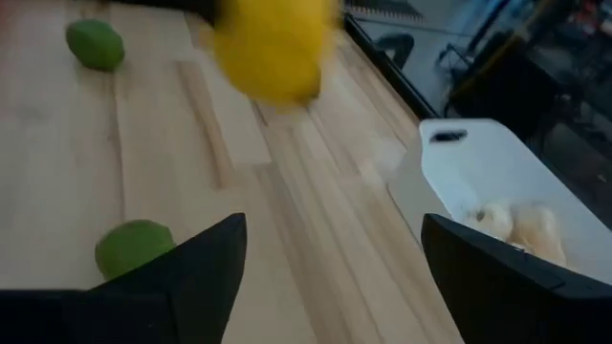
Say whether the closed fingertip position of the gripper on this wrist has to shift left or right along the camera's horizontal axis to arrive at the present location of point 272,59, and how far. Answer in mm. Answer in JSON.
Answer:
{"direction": "left", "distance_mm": 24}

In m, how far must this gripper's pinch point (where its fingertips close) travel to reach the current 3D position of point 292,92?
0.051

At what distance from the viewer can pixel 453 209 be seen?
1.133ft

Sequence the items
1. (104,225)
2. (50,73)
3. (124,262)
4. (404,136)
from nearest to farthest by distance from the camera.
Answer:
1. (124,262)
2. (104,225)
3. (50,73)
4. (404,136)

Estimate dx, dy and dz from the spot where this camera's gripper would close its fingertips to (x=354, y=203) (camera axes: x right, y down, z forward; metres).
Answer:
(0.033, 0.011, 0.205)

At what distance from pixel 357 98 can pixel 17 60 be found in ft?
1.245

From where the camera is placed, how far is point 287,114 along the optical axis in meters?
0.374

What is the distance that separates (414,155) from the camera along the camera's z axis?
0.298 meters

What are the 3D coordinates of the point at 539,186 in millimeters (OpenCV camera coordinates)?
(235, 13, 316)

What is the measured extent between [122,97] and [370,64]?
0.377 m

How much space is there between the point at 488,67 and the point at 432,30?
1.558 meters

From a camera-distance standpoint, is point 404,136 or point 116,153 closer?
point 116,153

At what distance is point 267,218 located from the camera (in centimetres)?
27.2

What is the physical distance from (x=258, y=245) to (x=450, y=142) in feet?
0.776

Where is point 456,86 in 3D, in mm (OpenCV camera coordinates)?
(1099, -657, 2338)

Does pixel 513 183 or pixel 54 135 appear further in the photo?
pixel 513 183

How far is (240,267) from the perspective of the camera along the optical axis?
0.098 m

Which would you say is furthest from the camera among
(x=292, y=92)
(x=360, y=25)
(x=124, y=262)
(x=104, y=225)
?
(x=360, y=25)

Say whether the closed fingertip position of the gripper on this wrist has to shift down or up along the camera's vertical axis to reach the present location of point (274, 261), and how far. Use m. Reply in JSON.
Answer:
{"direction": "down", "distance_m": 0.051}

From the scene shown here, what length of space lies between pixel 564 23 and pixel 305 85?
322.7cm

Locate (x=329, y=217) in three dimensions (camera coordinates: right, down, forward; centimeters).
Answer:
(1.8, 4.1, 29.3)

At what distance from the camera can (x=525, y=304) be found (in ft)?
0.207

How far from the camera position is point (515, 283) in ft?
0.214

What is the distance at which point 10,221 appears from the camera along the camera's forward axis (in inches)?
8.25

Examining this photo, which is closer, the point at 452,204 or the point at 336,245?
the point at 336,245

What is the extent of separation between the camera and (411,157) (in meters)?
0.301
